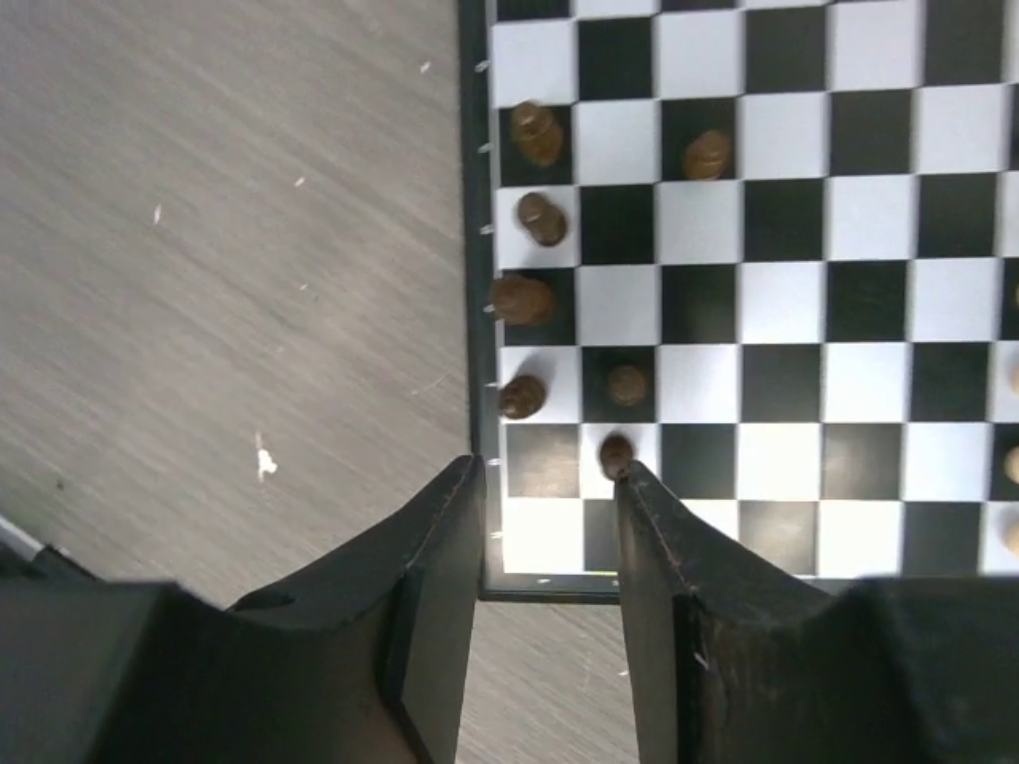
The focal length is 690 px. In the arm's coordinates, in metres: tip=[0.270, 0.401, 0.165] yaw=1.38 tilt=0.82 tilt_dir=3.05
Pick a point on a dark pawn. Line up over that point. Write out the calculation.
Dark pawn: at (535, 131)
Going straight down, the gripper lands at: (584, 414)
Gap right in the image ≈ -0.015 m
Gap up in the image ≈ 0.103 m
Image right, in the arm's axes = (cos(yaw), sin(yaw)) = (cos(1.38), sin(1.38)) = (0.190, 0.982)
Image up, in the arm's axes = (-sin(yaw), cos(yaw)) = (-0.982, 0.190)
Move = gap right * image right + gap up * image up = -0.015 * (0.190, 0.982) + 0.103 * (-0.982, 0.190) = (-0.104, 0.005) m
New position = tip + move = (0.270, 0.401) + (-0.104, 0.005) = (0.166, 0.406) m
Distance to move = sqrt((-0.104)^2 + 0.005^2) = 0.104 m
Lined up before moving (within 0.02 m)? 0.104 >= 0.02, so no
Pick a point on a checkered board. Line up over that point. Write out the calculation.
Checkered board: at (798, 285)
Going straight down, the gripper lands at: (584, 414)
Gap right in the image ≈ 0.083 m
Gap up in the image ≈ 0.052 m
Image right, in the arm's axes = (cos(yaw), sin(yaw)) = (cos(1.38), sin(1.38)) = (0.190, 0.982)
Image up, in the arm's axes = (-sin(yaw), cos(yaw)) = (-0.982, 0.190)
Move = gap right * image right + gap up * image up = 0.083 * (0.190, 0.982) + 0.052 * (-0.982, 0.190) = (-0.035, 0.091) m
New position = tip + move = (0.270, 0.401) + (-0.035, 0.091) = (0.235, 0.492) m
Distance to move = sqrt((-0.035)^2 + 0.091^2) = 0.097 m
Lined up before moving (within 0.02 m)? 0.097 >= 0.02, so no
